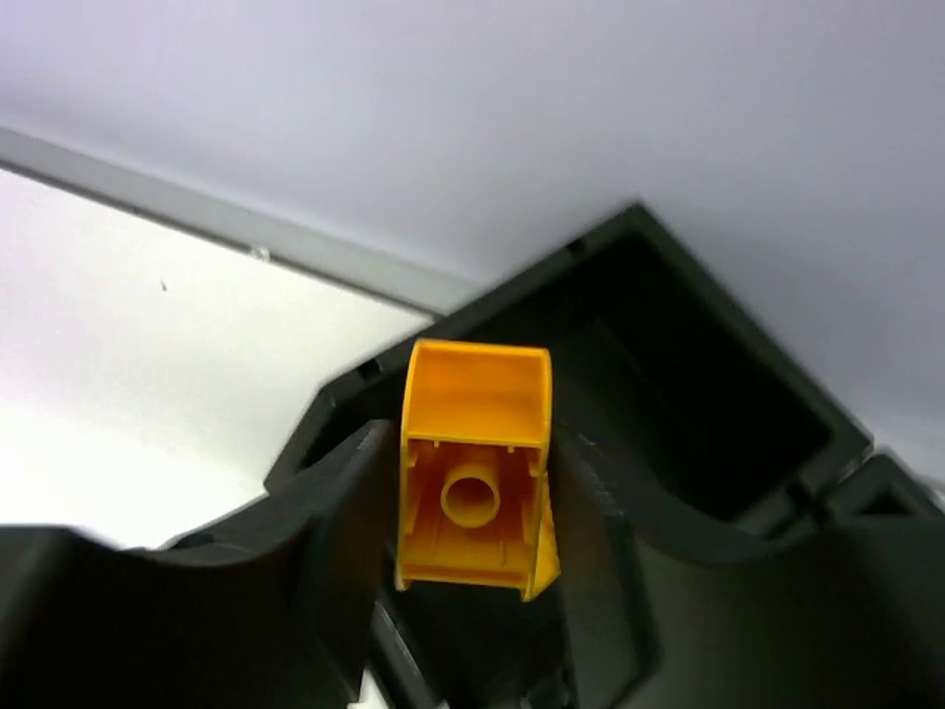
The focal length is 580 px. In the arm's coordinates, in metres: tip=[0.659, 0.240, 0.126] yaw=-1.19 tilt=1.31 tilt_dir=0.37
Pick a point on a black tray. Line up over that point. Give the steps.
Black tray: pixel (677, 387)
Going straight down, the gripper lands at: (467, 433)
Offset right in the picture: about 0.096 m
Offset up in the picture: about 0.055 m
Picture right, in the arm's axes = (cos(yaw), sin(yaw)) = (cos(-1.19), sin(-1.19)) = (0.372, -0.928)
Picture up, in the arm's axes = (-sin(yaw), cos(yaw)) = (0.928, 0.372)
Move = offset right * picture right + offset up * picture up = 0.096 * (0.372, -0.928) + 0.055 * (0.928, 0.372) = (0.087, -0.069) m
Goal = tip + move = (0.659, 0.240) + (0.087, -0.069) = (0.746, 0.171) m
Distance to move = sqrt(0.087^2 + (-0.069)^2) = 0.111 m
Already lined up (within 0.02 m)? 0.111 >= 0.02, so no
